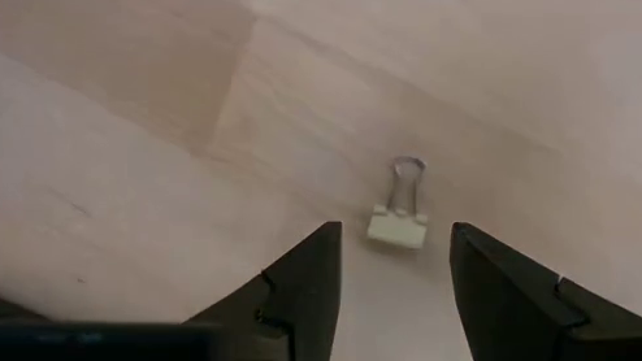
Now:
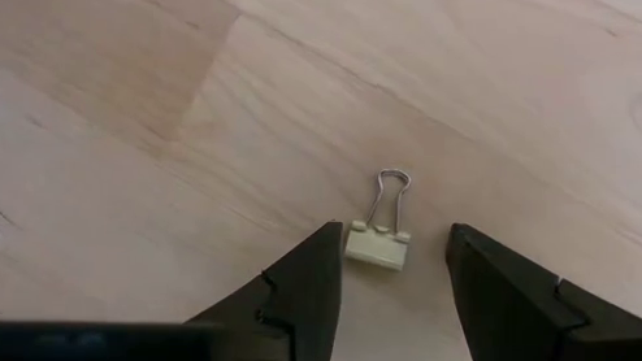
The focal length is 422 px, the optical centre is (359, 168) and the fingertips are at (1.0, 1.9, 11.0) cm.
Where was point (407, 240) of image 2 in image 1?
[425, 221]
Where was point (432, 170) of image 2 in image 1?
[449, 153]
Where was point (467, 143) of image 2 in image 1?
[481, 125]
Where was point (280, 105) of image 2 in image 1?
[300, 101]
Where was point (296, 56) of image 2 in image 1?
[311, 53]
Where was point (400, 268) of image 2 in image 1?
[421, 247]
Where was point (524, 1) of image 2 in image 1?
out of view
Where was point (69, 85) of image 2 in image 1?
[118, 95]
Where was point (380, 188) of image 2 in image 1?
[397, 175]
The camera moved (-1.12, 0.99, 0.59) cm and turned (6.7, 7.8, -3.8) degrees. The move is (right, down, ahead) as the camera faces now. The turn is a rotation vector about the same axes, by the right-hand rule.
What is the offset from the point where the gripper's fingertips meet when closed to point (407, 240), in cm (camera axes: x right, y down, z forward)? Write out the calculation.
In image 1: (425, 221)
Lens distortion: small
With the camera's turn undone = (425, 221) rotated by (-6.7, -7.8, 3.8) degrees = (362, 274)
Disparity in x = 362 - 407 = -45 px
Pixels from centre = 362 - 359 = 3 px
Depth = (focal length * move right - pixels from centre * move ahead) / disparity = (422 * (-1.12) - 3 * 0.59) / (-45) = (-472.64 - 1.77) / (-45) = -474.41 / (-45) = 10.5 cm
Right of the camera = (x - centre x) * depth / focal length = (407 - 359) * 10.5 / 422 = 1.2 cm
Down from the camera = (y - centre y) * depth / focal length = (240 - 168) * 10.5 / 422 = 1.8 cm
From the fingertips = (right, down, depth) - fingertips = (1.2, 1.8, 10.5) - (1.0, 1.9, 11.0) = (0.2, -0.1, -0.5) cm
Between the fingers? yes
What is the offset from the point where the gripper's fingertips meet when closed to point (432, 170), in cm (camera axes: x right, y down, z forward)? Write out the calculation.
In image 1: (449, 153)
Lens distortion: small
With the camera's turn undone = (449, 153) rotated by (-6.7, -7.8, 3.8) degrees = (390, 206)
Disparity in x = 390 - 432 = -42 px
Pixels from centre = 390 - 359 = 31 px
Depth = (focal length * move right - pixels from centre * move ahead) / disparity = (422 * (-1.12) - 31 * 0.59) / (-42) = (-472.64 - 18.29) / (-42) = -490.93 / (-42) = 11.7 cm
Right of the camera = (x - centre x) * depth / focal length = (432 - 359) * 11.7 / 422 = 2.0 cm
Down from the camera = (y - centre y) * depth / focal length = (170 - 168) * 11.7 / 422 = 0.1 cm
From the fingertips = (right, down, depth) - fingertips = (2.0, 0.1, 11.7) - (1.0, 1.9, 11.0) = (1.0, -1.8, 0.7) cm
Between the fingers? maybe
